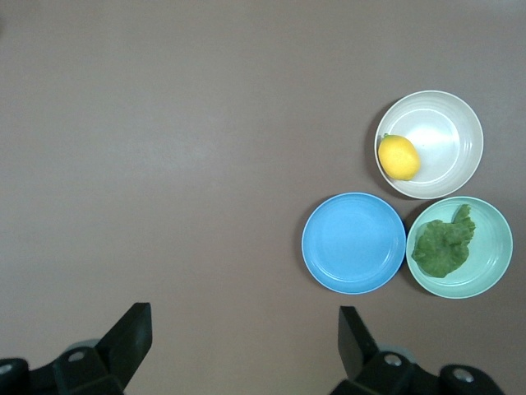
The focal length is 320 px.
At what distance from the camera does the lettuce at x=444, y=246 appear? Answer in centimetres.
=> approximately 60.6 cm
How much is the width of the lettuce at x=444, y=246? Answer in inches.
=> approximately 5.1 in
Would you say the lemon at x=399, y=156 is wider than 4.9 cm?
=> yes
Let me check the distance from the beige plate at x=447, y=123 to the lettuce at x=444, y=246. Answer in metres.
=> approximately 0.233 m
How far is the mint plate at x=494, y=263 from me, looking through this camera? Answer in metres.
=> approximately 0.609 m
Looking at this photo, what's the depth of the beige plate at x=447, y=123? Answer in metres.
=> approximately 0.596 m
